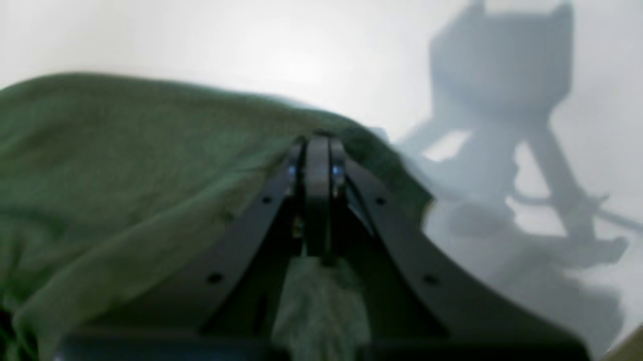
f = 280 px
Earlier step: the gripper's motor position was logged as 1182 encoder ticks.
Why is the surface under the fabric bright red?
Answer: The surface isn't red; it is white or pale grey.
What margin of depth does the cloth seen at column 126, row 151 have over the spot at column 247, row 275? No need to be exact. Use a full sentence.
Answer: Seen from the camera, the cloth seen at column 126, row 151 lies further off than the spot at column 247, row 275 by about 0.08 m.
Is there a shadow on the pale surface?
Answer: Yes, on the right side.
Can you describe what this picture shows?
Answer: A dark gripper reaches over a crumpled dark green cloth on a white surface, with a grey shadow falling on the right.
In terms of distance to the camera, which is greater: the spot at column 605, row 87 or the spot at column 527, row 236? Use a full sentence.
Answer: In this photo, of the spot at column 605, row 87 and the spot at column 527, row 236, the more distant one is the spot at column 527, row 236.
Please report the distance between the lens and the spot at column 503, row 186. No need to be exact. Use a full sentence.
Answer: The spot at column 503, row 186 is at a depth of 0.11 m.
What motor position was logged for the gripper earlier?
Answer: 1182 encoder ticks
